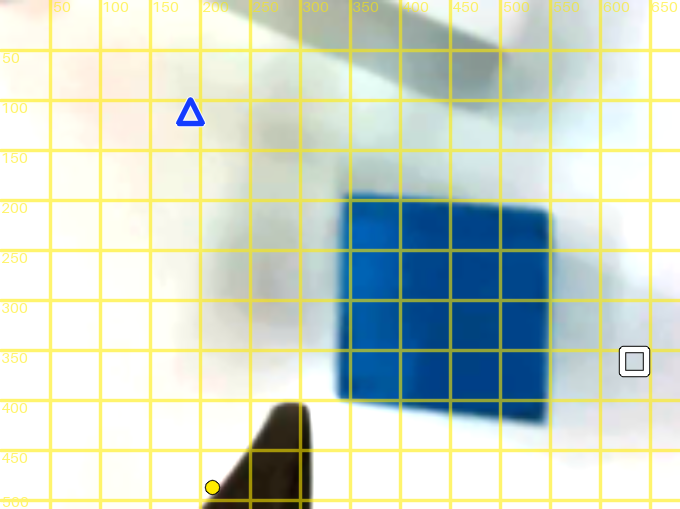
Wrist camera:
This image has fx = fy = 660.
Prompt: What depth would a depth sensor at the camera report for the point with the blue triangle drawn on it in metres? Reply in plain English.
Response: Relative to the camera, the point with the blue triangle drawn on it sits at a depth of 0.219 metres.

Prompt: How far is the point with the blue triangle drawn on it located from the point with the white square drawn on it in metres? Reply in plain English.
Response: As the crow flies, the point with the blue triangle drawn on it to the point with the white square drawn on it is 0.160 metres.

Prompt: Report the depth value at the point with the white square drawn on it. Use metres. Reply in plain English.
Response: Relative to the camera, the point with the white square drawn on it sits at a depth of 0.205 metres.

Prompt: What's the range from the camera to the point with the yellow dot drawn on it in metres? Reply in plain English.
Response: The z-distance from the camera to the point with the yellow dot drawn on it is 0.211 metres.

